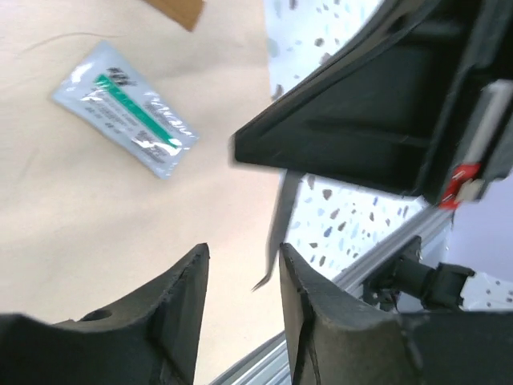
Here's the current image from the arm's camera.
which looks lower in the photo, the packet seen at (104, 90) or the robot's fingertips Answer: In the photo, the robot's fingertips appear lower than the packet seen at (104, 90).
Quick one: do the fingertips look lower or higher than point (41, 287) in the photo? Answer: In the photo, the fingertips appear higher than point (41, 287).
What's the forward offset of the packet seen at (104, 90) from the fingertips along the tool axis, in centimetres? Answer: That'd be 10.6cm.
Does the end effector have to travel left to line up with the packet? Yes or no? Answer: Yes
